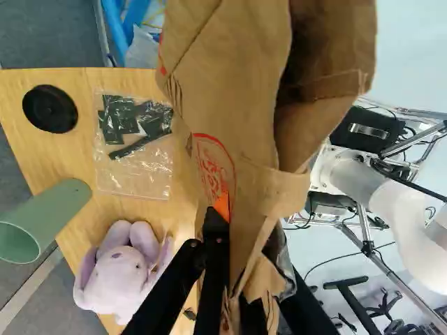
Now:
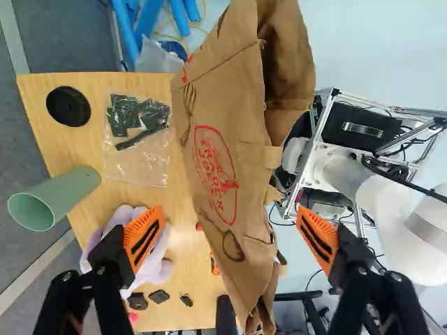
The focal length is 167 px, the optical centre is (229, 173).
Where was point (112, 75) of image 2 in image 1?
[104, 72]
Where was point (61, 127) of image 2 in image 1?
[42, 134]
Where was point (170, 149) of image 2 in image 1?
[173, 157]
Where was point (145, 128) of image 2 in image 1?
[145, 134]
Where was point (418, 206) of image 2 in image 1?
[438, 215]
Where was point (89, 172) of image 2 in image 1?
[78, 186]
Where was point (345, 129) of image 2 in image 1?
[351, 131]
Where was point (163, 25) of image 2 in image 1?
[154, 15]
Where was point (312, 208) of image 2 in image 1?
[315, 211]
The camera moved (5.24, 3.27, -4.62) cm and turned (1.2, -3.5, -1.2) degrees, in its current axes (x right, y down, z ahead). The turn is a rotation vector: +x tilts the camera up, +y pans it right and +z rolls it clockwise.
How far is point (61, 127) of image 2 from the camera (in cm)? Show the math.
Same point in image 1: (42, 134)
Lens distortion: too large to triangulate
Estimated depth ≈ 40.9 cm
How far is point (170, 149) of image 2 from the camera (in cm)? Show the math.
Same point in image 1: (173, 157)
Lens distortion: small
With the camera's turn undone = (173, 157) rotated by (-1.2, 3.5, 1.2) degrees = (185, 160)
Shift in x = 185 - 170 = 15 px
Pixels from centre = 185 - 229 = -44 px
Depth = (focal length * move right - pixels from centre * move ahead) / shift = (167 * 5.24 - (-44) * (-4.62)) / 15 = (875.08 - 203.28) / 15 = 671.8 / 15 = 44.8 cm
